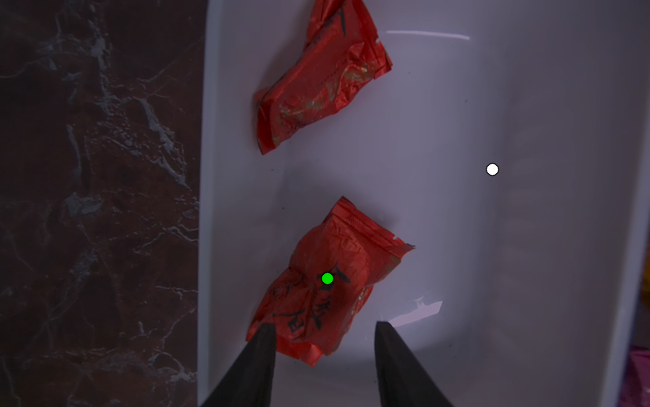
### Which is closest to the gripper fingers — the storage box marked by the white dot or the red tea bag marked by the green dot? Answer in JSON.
{"answer": "red tea bag"}

